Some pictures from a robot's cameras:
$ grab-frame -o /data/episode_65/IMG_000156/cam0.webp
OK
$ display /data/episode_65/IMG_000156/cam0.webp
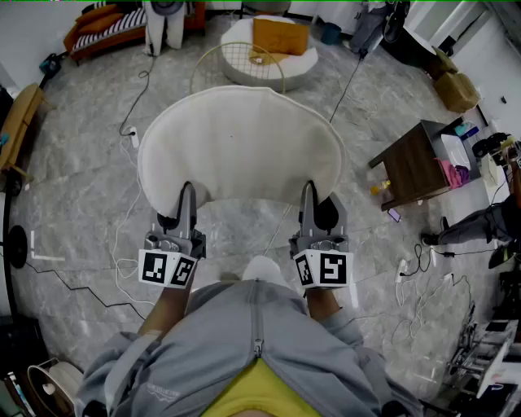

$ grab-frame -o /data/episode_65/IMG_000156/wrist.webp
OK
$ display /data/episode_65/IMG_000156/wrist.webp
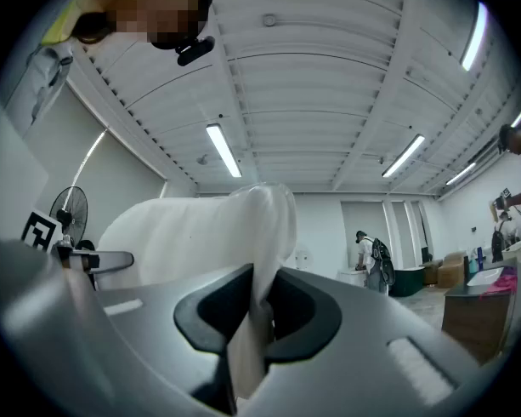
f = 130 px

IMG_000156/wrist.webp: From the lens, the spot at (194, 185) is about 11.5 ft away.
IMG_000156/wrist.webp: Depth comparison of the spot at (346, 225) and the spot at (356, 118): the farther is the spot at (346, 225).
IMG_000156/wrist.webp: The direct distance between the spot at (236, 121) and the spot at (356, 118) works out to 5.6 ft.
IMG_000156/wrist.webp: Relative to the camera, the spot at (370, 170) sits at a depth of 7.6 ft.
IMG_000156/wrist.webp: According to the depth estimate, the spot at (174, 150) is 7.3 ft from the camera.
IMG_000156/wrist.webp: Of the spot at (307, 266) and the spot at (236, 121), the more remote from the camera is the spot at (307, 266).
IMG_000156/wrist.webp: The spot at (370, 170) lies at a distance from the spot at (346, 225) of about 4.7 ft.
